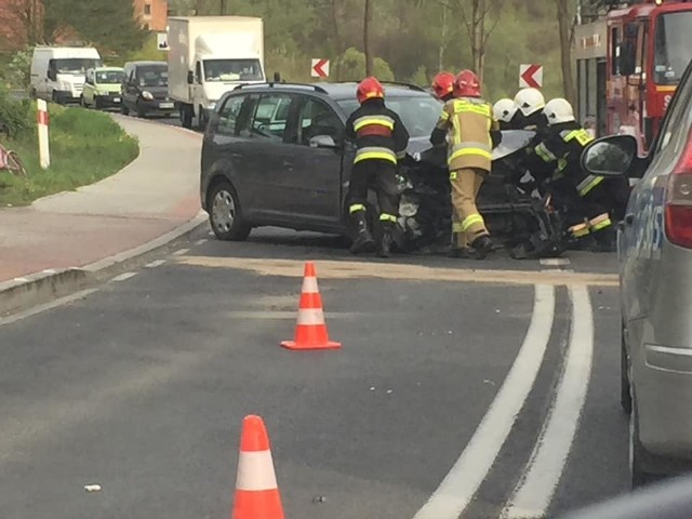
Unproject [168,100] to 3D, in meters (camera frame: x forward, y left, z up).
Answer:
(50.72, 6.11, 5.48)

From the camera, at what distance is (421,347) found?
378 inches

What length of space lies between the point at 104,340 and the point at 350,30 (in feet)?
222

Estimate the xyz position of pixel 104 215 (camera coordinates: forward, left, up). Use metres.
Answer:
(18.64, 3.05, 0.55)

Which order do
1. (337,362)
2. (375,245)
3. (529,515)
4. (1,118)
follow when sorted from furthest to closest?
(1,118), (375,245), (337,362), (529,515)

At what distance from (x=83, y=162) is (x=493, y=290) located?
615 inches

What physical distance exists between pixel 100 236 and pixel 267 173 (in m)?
2.04

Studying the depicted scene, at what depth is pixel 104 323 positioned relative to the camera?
10812mm

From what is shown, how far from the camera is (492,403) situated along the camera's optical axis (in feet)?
25.5

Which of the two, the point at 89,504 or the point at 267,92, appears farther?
the point at 267,92

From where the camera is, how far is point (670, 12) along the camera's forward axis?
17.8 m

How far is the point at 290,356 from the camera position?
30.8 ft

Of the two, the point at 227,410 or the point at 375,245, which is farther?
the point at 375,245

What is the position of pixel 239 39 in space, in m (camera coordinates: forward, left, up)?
(41.69, 3.01, 6.21)

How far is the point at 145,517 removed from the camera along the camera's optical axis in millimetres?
5754

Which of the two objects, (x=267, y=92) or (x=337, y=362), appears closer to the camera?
(x=337, y=362)

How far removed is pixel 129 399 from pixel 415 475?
2303mm

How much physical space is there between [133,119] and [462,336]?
123 ft

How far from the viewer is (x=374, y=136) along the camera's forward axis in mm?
14031

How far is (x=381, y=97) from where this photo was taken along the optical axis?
1433 cm

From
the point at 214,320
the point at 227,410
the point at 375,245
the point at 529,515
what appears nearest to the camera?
the point at 529,515

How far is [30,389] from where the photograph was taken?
838 cm

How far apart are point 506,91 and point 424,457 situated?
62.8m
